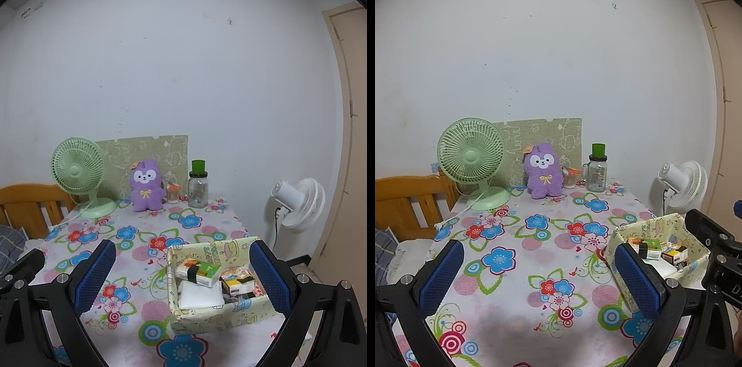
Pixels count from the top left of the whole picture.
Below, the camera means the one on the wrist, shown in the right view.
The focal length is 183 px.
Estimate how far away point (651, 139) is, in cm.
78.6
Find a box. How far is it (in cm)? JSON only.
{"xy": [655, 248], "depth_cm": 27.5}
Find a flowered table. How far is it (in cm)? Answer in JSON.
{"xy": [512, 266], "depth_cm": 38.8}
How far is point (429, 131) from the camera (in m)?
0.663
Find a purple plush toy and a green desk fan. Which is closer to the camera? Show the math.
Purple plush toy: at (544, 171), depth ≈ 67.5 cm
Green desk fan: at (474, 163), depth ≈ 52.0 cm
Compare the depths: 52.0 < 67.5
Closer: green desk fan
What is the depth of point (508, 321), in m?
0.259
